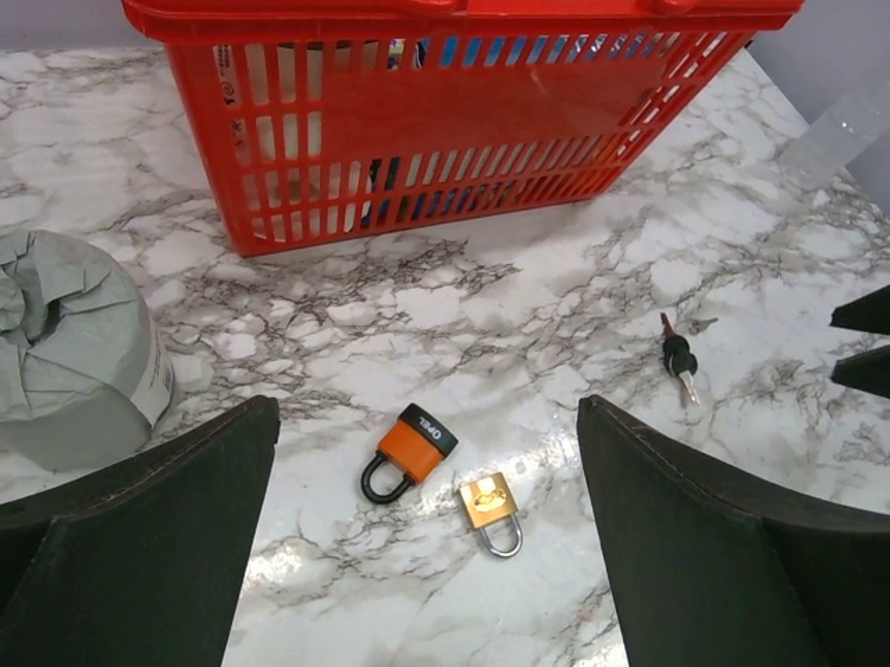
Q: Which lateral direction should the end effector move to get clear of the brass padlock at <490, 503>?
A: left
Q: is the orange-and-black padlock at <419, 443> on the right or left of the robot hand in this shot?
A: left
